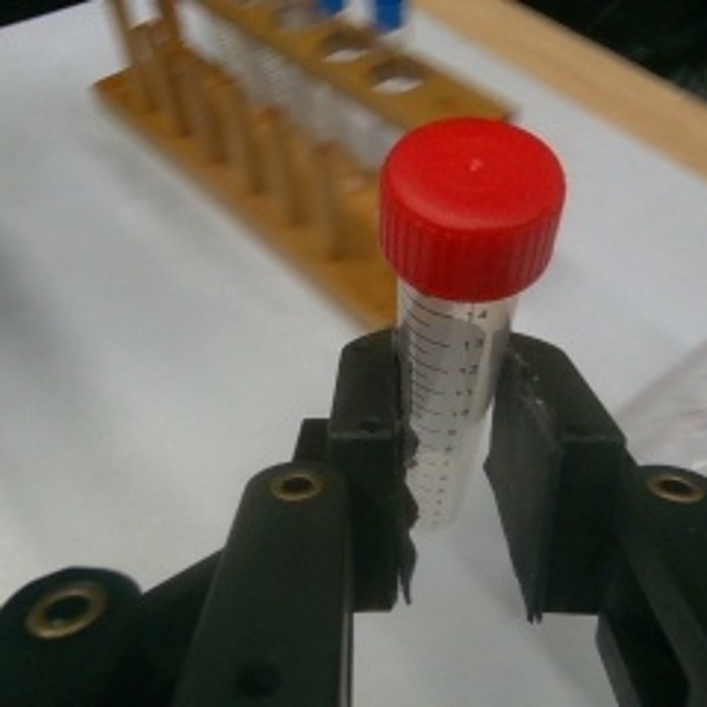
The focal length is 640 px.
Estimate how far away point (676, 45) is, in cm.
146.3
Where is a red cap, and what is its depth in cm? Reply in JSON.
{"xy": [469, 169], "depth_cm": 5.8}
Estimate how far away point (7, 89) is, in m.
0.380
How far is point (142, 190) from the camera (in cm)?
32.9
